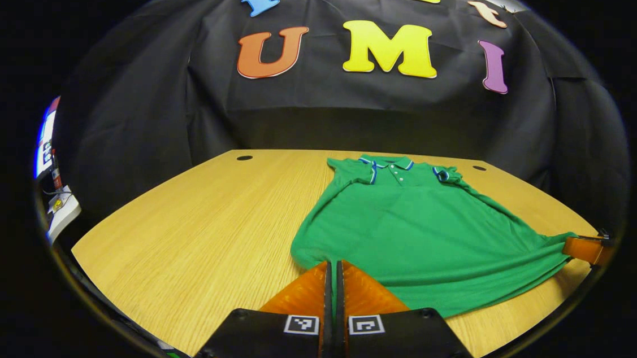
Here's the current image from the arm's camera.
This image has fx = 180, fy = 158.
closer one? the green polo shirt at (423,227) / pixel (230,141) The green polo shirt at (423,227)
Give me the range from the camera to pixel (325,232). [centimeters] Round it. ~21 cm
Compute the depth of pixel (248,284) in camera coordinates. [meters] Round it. ~0.14 m
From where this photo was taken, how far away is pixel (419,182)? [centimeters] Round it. ~36 cm
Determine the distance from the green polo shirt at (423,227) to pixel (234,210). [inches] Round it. ~11 in
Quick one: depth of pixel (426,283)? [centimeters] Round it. ~12 cm
